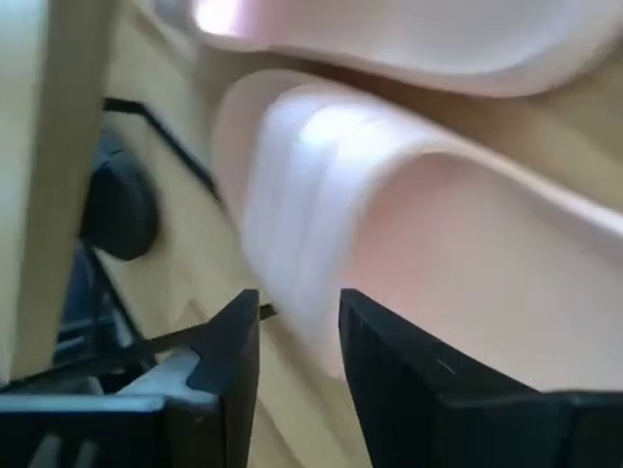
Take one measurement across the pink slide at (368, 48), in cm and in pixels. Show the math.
Real size ≈ 14.9 cm
Endpoints: (221, 48), (611, 48)
Apparent size = 611 - 221 = 390 px
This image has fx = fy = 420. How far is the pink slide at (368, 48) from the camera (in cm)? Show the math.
Depth = focal length * real size / apparent size = 420 * 14.9 / 390 = 16.0 cm
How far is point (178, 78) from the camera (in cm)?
28.4
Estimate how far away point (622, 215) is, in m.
0.129
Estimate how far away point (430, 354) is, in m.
0.070
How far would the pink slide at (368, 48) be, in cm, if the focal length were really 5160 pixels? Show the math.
Depth = focal length * real size / apparent size = 5160 * 14.9 / 390 = 197.1 cm
